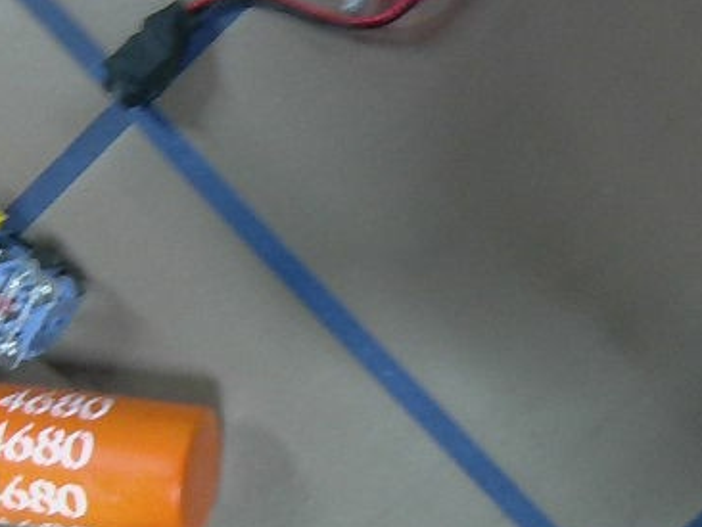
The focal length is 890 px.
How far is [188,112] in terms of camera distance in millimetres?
302

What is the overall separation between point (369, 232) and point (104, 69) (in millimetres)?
102

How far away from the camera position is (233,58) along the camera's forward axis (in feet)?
0.984

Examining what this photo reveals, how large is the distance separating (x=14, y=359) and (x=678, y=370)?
0.220 metres

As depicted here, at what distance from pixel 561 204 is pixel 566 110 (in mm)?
30

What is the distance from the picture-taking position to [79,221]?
12.07 inches

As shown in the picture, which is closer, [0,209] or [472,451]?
[472,451]

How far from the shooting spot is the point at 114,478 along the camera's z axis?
10.78 inches

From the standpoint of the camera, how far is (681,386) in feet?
0.922

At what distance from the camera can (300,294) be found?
0.297 m

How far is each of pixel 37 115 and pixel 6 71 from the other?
1.8 centimetres

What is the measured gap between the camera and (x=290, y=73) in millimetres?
297

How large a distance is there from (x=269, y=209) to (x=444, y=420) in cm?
9.1

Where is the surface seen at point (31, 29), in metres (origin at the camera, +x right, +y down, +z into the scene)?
(-0.105, -0.077, 0.311)

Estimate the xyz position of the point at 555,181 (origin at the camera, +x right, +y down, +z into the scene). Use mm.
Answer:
(66, -27, 286)

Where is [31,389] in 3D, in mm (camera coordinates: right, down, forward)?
(-103, 41, 294)

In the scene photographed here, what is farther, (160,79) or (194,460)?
(160,79)

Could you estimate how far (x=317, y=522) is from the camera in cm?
29.6

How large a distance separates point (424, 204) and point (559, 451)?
0.093 metres

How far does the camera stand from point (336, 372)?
29.6 cm

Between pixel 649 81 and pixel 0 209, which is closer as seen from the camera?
pixel 649 81
